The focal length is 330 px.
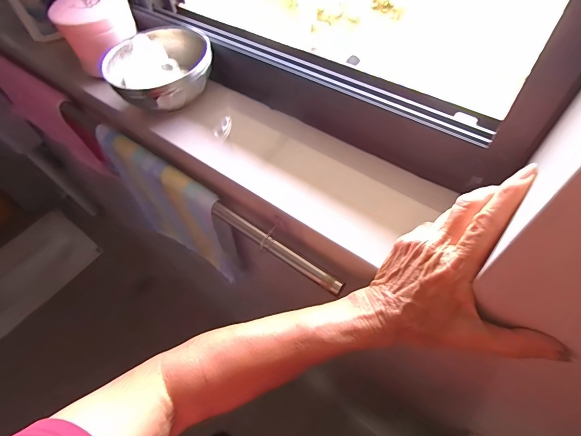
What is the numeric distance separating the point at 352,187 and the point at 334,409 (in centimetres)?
82.5

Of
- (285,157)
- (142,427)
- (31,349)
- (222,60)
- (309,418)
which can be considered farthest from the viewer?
(31,349)

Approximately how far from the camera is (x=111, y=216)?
69.16 inches

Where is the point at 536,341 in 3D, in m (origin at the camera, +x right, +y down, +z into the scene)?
(0.163, 0.082, 0.221)

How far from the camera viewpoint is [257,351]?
0.274 m

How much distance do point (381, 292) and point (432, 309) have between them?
43mm

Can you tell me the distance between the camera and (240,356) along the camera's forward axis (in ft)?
0.894

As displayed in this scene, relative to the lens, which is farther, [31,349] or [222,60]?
[31,349]

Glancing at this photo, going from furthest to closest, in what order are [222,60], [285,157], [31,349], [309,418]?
[31,349] > [309,418] > [285,157] > [222,60]

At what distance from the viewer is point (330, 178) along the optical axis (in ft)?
2.047

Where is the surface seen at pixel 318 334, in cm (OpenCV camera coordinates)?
(2.3, 9.5, 27.2)

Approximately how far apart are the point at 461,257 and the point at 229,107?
1.251 ft

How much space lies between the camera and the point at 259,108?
520mm

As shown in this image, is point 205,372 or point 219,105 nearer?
point 205,372

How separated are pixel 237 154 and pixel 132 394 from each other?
0.370 metres

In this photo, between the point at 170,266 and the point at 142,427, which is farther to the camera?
the point at 170,266

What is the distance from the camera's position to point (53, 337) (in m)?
1.609

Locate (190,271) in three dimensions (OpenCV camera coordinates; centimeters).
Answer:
(-51.2, 27.2, 171.2)

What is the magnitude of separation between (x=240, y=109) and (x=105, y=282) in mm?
1552

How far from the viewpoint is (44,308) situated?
5.034 feet

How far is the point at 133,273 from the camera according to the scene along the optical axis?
68.17 inches

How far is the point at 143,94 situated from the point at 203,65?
80 millimetres

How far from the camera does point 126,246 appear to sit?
1.673 meters
